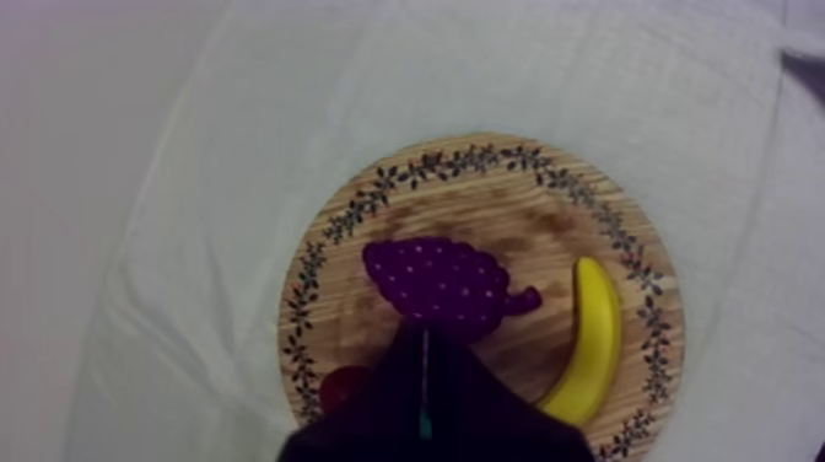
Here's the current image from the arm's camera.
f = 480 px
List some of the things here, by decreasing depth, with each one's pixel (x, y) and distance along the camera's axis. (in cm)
round wooden board: [535, 207], 35.2 cm
purple toy grapes: [458, 289], 31.6 cm
yellow toy banana: [587, 380], 29.9 cm

